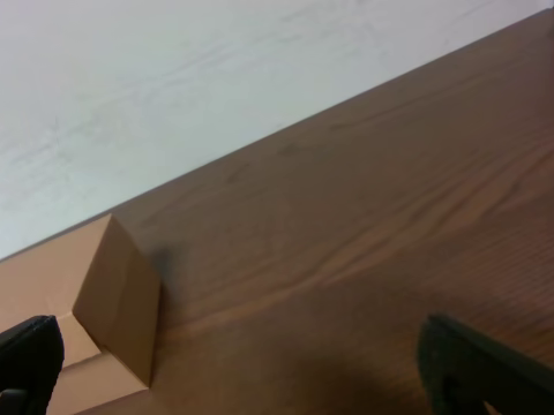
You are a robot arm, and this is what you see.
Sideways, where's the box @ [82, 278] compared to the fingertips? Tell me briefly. Estimate: 11.9 centimetres left.
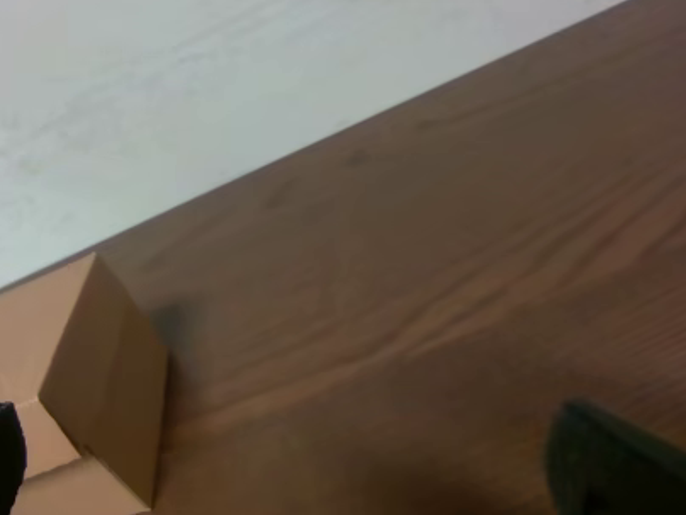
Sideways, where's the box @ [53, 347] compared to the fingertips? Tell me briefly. Estimate: 11.9 centimetres left.
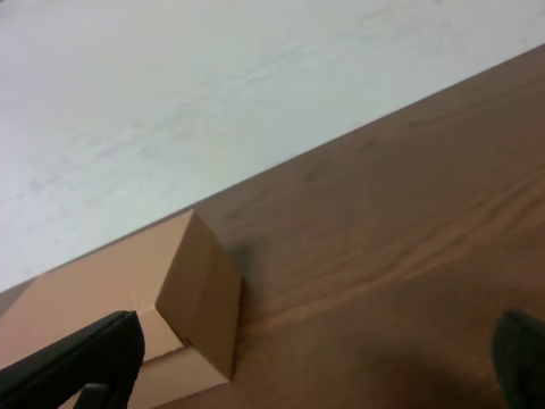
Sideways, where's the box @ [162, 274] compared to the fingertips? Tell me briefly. Estimate: 11.9 centimetres left.
